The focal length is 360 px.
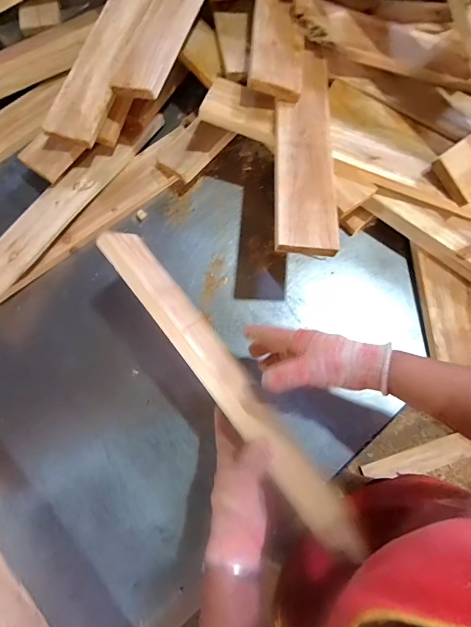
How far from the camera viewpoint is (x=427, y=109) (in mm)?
635

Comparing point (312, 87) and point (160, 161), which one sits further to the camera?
point (160, 161)

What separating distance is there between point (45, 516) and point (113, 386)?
213mm

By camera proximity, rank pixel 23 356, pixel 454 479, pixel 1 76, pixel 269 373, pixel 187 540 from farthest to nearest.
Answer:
pixel 454 479
pixel 1 76
pixel 23 356
pixel 187 540
pixel 269 373

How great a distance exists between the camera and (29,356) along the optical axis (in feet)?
1.96

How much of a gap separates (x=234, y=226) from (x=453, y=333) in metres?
0.40

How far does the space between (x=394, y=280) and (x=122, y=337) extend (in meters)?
0.47

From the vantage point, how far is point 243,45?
0.60m

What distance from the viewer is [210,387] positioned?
1.402 feet

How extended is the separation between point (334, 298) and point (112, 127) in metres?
0.48

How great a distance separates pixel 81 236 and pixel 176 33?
1.178ft

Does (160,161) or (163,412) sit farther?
(160,161)

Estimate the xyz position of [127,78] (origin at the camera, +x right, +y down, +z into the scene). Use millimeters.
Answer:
(-168, -364, 552)

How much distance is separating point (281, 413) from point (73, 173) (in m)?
0.54

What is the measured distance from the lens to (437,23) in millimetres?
646

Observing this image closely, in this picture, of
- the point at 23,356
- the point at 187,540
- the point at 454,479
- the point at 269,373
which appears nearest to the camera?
the point at 269,373

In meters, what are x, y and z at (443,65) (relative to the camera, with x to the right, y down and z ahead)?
(0.353, -0.422, 0.623)

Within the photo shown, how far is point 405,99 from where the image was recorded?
2.069ft

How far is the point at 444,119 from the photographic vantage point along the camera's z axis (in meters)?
0.64

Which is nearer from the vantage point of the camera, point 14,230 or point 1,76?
point 14,230

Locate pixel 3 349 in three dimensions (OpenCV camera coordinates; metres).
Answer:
(-0.390, 0.060, 0.598)

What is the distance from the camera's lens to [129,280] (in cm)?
43.8

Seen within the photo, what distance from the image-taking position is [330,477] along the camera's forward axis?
1.818 ft
